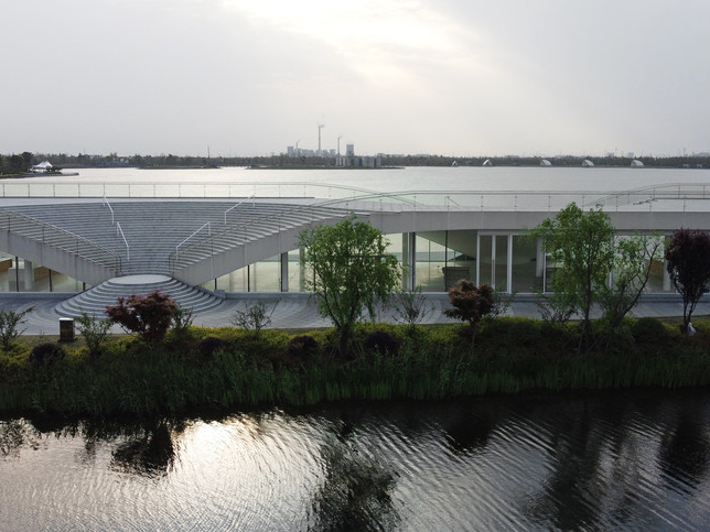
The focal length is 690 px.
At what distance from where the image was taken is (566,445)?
1585 centimetres

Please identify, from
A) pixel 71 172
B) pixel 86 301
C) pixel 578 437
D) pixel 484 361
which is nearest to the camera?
pixel 578 437

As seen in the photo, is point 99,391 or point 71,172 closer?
point 99,391

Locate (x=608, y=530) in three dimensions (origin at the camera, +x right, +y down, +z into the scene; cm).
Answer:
(446, 466, 1229)

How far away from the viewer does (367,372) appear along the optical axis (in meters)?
19.0

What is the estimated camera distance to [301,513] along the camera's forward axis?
500 inches

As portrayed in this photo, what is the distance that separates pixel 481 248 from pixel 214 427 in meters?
16.3

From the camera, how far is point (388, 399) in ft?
61.3

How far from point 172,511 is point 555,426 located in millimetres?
9288

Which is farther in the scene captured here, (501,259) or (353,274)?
(501,259)

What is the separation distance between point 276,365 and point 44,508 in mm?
7768

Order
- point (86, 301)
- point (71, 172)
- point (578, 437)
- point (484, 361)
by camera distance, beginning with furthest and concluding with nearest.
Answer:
point (71, 172) > point (86, 301) > point (484, 361) > point (578, 437)

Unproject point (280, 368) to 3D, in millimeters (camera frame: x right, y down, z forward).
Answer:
(-2069, 2850, 19177)

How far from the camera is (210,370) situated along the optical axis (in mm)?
18698

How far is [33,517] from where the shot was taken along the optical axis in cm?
1248

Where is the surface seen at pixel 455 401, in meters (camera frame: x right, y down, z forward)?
(2.72, 3.66, 18.71)

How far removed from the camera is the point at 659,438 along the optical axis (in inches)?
641

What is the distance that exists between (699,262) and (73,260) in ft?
77.3

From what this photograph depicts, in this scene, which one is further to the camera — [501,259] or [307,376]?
[501,259]

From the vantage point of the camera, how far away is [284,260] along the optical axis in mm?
29534

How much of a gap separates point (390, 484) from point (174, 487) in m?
4.31

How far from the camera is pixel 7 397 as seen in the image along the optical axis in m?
17.8

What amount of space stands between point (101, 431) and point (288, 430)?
4488 millimetres
